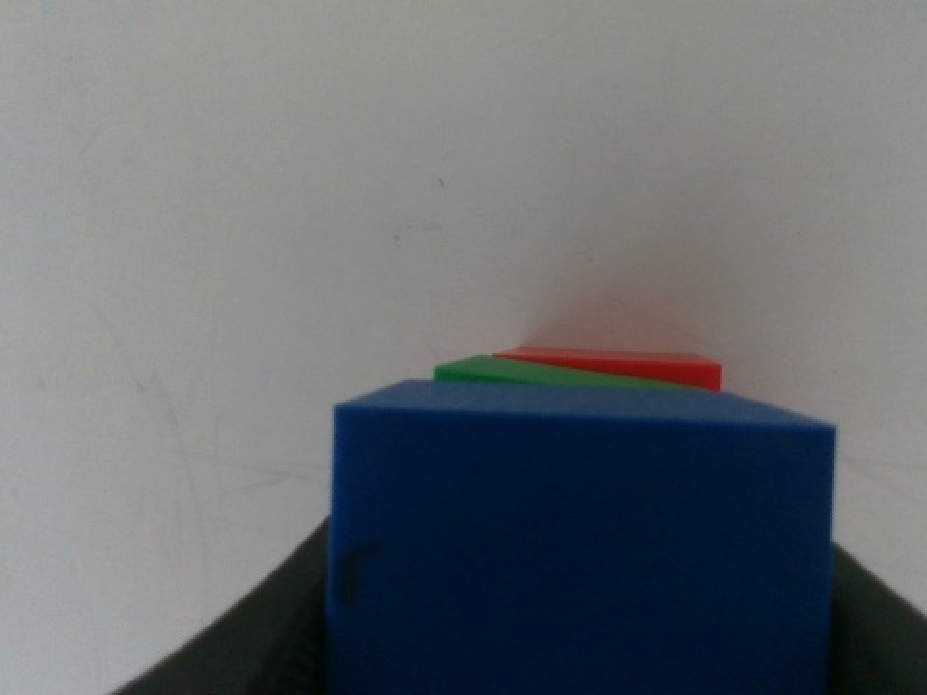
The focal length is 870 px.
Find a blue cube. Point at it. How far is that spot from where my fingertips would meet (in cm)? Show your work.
Where the fingertips would meet: at (554, 587), depth ≈ 11.9 cm
Blue cube: at (584, 531), depth ≈ 9.5 cm
Forward = object depth - fingertip depth = 9.5 - 11.9 = -2.4 cm
Right of the fingertips ≈ 0.2 cm
Down from the fingertips ≈ -1.2 cm
Straight-line distance = √(forward² + right² + down²) = √((-2.4)² + 0.2² + (-1.2)²) = 2.7 cm
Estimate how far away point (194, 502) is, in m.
0.24
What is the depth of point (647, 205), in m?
0.23
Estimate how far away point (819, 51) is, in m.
0.23
